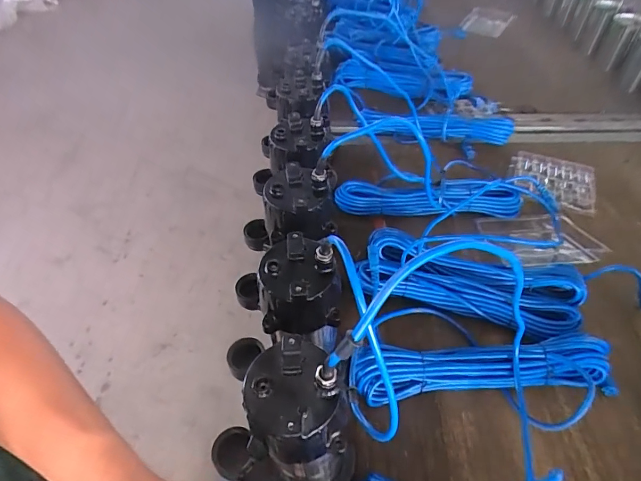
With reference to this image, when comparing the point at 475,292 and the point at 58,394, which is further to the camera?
the point at 475,292

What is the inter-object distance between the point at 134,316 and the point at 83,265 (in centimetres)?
41.9

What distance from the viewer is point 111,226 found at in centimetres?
195.7

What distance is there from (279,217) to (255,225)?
246mm

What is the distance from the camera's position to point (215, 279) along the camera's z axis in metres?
1.699

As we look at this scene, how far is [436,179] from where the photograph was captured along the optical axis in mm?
797

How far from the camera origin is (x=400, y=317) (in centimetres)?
64.8

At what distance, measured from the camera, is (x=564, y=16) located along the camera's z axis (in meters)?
1.721

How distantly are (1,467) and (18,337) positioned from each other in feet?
0.337

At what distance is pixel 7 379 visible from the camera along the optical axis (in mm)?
309

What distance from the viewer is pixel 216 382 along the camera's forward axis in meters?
1.460

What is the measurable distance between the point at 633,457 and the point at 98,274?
184.6 centimetres

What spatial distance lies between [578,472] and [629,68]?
4.154ft

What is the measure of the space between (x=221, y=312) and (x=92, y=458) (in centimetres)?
137.7

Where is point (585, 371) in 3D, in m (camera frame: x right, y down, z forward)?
(0.361, 0.179, 0.554)

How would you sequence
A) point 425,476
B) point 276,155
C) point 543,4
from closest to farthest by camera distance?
point 425,476 < point 276,155 < point 543,4

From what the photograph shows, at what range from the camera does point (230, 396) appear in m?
1.448

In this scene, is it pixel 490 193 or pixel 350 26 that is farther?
pixel 350 26

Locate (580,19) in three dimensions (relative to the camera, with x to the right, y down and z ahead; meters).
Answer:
(1.052, -0.897, 1.648)

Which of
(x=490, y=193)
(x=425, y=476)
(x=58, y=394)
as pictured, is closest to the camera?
(x=58, y=394)

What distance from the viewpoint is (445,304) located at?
0.654 metres

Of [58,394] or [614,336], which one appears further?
[614,336]

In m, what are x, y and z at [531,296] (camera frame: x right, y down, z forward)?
(0.340, 0.091, 0.657)
